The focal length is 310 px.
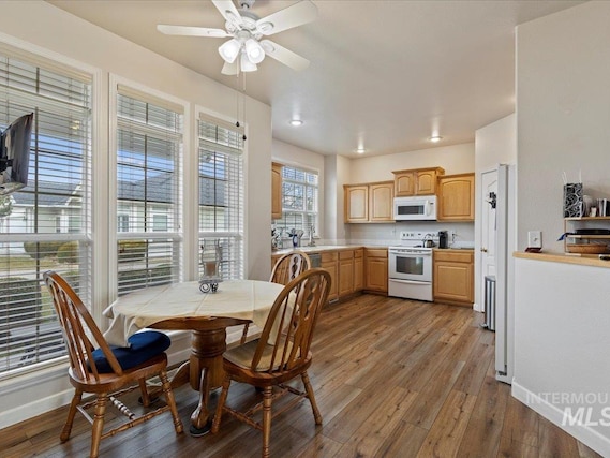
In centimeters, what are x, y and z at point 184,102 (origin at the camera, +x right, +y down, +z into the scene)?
(-112, -119, 299)

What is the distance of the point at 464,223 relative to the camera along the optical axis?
17.7ft

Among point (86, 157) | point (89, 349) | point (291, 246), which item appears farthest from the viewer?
point (291, 246)

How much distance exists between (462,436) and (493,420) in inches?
12.1

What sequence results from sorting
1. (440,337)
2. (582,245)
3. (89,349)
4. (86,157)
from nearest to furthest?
1. (89,349)
2. (582,245)
3. (86,157)
4. (440,337)

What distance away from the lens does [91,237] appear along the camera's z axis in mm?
2406

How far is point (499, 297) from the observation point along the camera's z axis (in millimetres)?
2542

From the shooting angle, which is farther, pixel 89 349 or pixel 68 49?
pixel 68 49

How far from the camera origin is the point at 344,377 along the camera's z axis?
2.61m

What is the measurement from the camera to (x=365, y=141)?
527cm

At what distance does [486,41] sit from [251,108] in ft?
7.75

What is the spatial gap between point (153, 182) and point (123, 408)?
1752 mm

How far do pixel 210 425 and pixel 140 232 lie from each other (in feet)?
5.31

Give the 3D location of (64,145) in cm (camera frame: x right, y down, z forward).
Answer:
(-171, -60, 230)

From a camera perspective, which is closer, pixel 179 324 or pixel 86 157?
pixel 179 324

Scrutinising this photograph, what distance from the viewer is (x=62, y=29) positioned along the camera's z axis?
88.5 inches

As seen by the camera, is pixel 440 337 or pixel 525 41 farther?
pixel 440 337

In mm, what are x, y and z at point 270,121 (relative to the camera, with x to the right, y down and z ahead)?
(-412, -1310, 3852)

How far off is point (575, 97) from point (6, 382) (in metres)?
4.16

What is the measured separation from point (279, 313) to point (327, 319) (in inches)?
105

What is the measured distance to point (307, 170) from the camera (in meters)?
5.97

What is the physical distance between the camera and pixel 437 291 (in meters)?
5.08

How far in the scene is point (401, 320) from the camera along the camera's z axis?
4.20 meters
